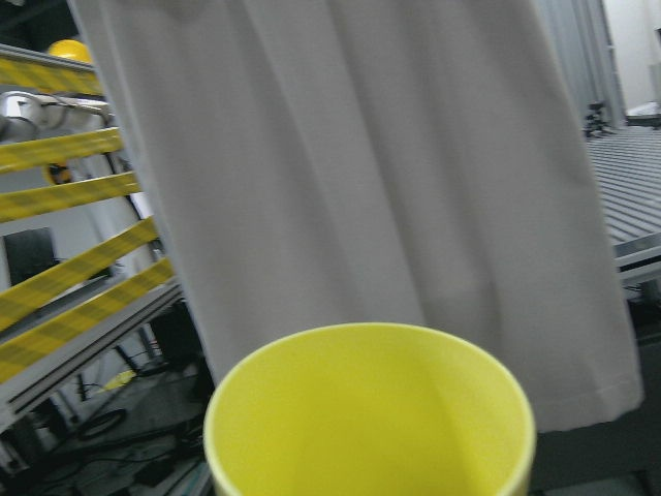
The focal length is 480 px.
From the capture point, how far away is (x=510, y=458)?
11.2 cm
